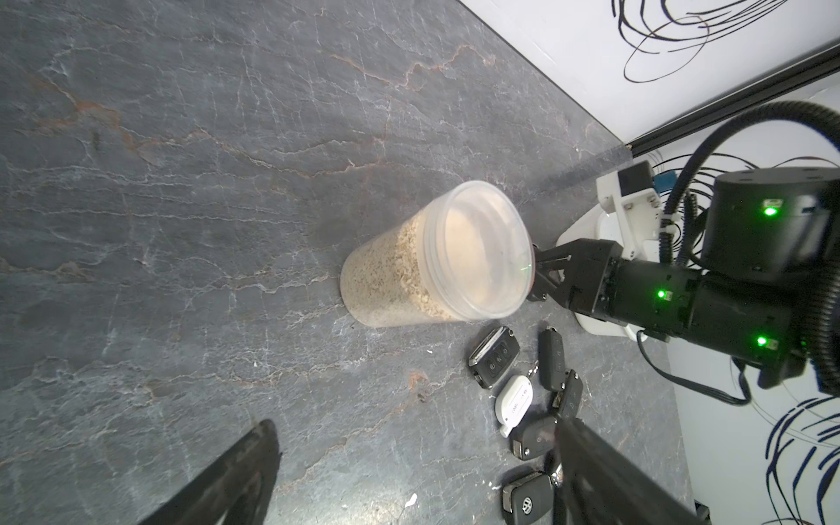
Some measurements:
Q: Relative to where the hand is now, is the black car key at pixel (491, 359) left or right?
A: Right.
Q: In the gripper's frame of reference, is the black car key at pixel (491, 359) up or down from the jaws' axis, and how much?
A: 111 millimetres down.
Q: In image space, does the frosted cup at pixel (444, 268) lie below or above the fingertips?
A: Above.
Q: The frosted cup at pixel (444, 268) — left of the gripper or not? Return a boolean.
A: false
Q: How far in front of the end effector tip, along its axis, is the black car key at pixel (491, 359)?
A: 147 millimetres forward.
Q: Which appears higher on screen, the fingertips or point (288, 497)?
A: The fingertips.
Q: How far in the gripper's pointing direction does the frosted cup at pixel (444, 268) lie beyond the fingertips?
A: 49 millimetres forward.
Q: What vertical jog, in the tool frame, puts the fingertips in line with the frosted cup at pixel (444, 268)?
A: 30 millimetres up.
